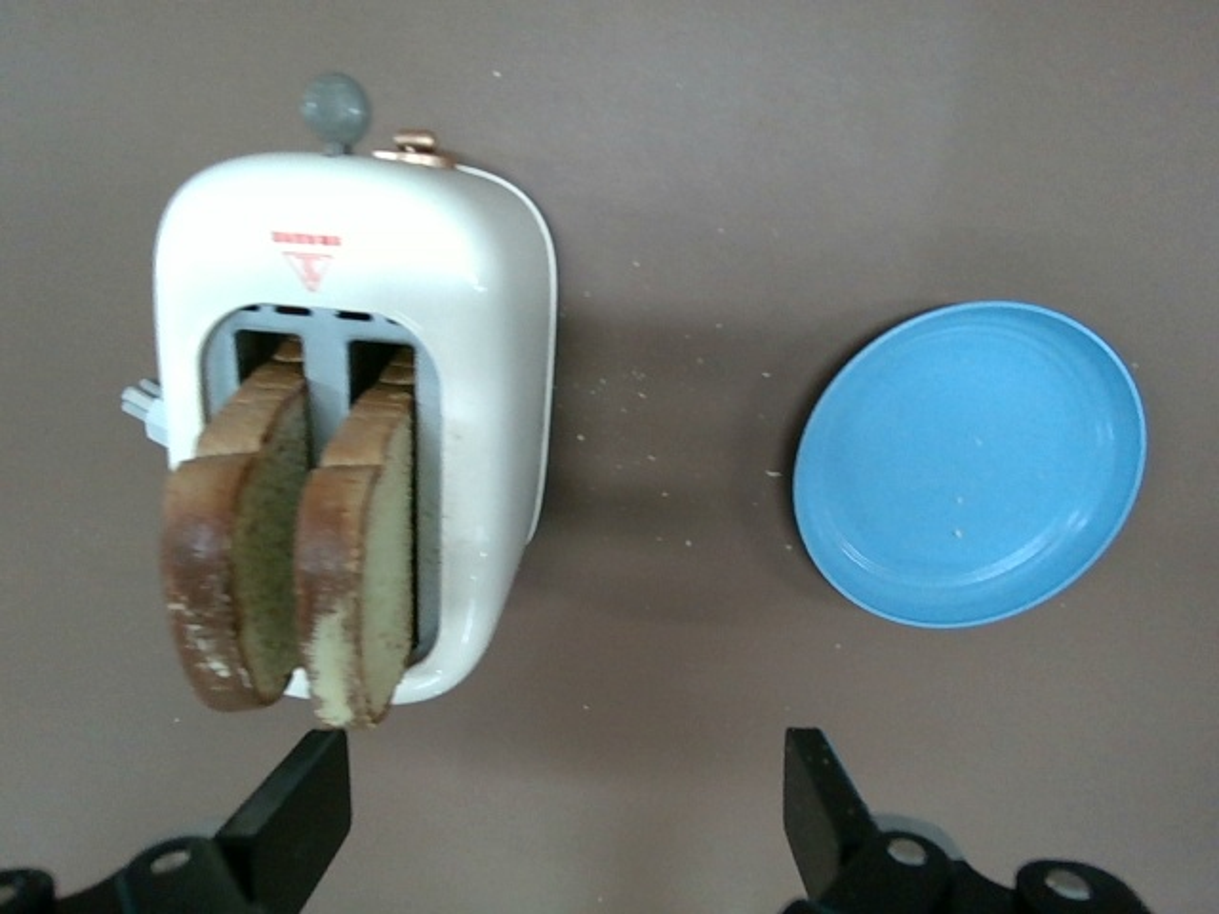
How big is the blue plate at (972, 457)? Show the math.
True span ≈ 19.8 cm
Edges: (805, 545), (1132, 382)
Span in pixels = √((1132 − 805)² + (545 − 382)²) = 365 px
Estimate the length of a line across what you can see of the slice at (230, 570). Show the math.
True span ≈ 10.8 cm
Edges: (224, 709), (240, 388)
Span in pixels = √((240 − 224)² + (709 − 388)²) = 321 px
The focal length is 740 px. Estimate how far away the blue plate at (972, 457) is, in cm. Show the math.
Distance = focal length × true span / span in pixels = 740 × 19.8 / 365 = 40.1 cm
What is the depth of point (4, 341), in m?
0.43
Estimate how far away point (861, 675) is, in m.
0.50
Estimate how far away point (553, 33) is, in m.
0.37
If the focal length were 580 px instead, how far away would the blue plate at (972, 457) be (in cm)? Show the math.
Distance = focal length × true span / span in pixels = 580 × 19.8 / 365 = 31.5 cm
